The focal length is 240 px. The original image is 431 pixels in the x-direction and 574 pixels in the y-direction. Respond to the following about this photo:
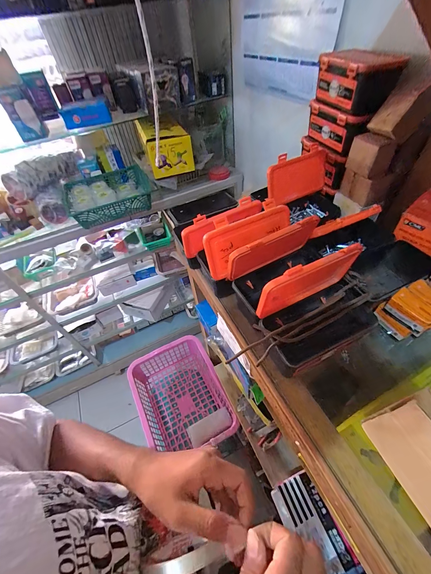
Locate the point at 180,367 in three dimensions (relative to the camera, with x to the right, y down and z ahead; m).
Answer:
(-0.163, 0.372, 1.119)

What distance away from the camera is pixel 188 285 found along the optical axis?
1.54 metres

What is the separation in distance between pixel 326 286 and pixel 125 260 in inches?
37.55

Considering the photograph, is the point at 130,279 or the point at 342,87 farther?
the point at 130,279

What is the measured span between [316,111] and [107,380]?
65.47 inches

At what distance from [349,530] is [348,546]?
1.505ft

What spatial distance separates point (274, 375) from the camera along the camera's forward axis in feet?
1.13

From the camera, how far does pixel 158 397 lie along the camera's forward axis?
101.7cm

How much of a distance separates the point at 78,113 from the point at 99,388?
1.42m

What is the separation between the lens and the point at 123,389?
1.52 meters

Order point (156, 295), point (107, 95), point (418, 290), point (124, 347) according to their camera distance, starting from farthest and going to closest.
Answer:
point (124, 347)
point (156, 295)
point (107, 95)
point (418, 290)

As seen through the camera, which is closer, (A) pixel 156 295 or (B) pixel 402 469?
(B) pixel 402 469

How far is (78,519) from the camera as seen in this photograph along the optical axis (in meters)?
0.21

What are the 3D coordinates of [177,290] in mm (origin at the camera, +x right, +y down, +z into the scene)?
(-240, 19, 1521)

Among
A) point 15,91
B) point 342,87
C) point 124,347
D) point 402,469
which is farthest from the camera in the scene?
point 124,347

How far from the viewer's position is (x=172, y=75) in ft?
2.37

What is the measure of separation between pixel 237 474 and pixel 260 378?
13.0 cm

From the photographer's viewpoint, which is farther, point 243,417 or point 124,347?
point 124,347

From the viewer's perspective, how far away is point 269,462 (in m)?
0.71

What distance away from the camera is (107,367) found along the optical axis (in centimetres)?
151.8

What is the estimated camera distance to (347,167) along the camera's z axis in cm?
44.4

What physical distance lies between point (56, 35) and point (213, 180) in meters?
0.89

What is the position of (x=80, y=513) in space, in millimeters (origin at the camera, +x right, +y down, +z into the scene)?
(-122, 206, 219)
